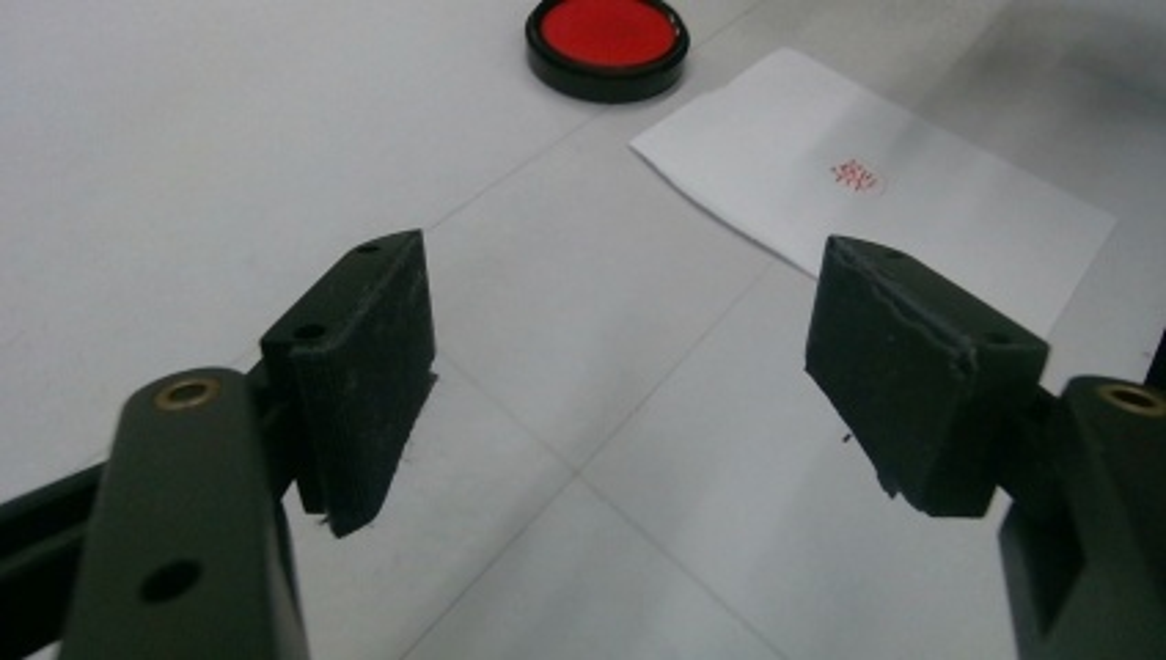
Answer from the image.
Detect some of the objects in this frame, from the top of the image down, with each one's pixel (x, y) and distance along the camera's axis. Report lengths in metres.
- red ink pad: [592, 50], 0.241 m
- white paper sheet: [793, 155], 0.231 m

